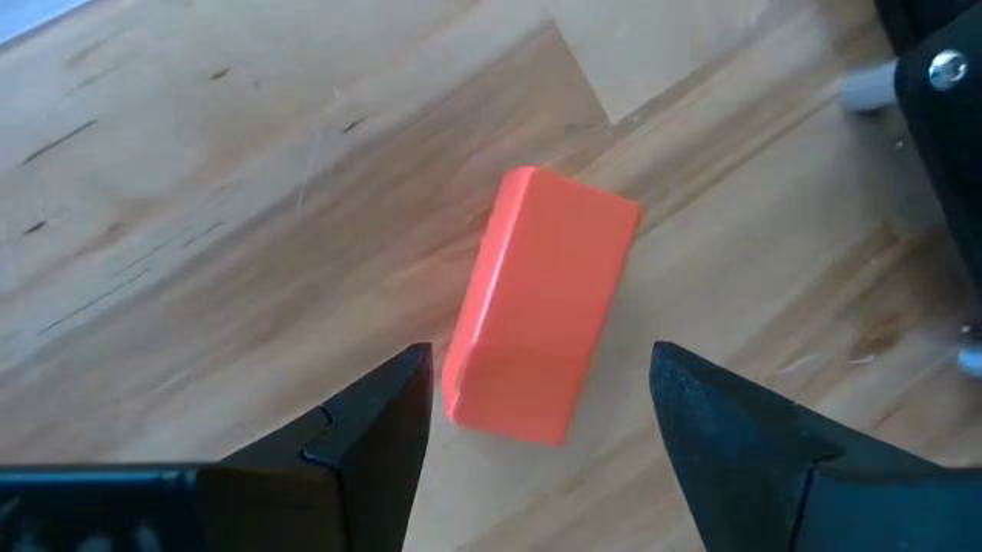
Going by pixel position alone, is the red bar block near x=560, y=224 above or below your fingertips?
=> above
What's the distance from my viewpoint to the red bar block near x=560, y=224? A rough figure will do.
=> 11 cm
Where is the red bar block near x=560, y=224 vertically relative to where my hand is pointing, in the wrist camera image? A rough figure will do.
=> up by 3 cm
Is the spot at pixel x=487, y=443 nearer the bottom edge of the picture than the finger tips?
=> yes
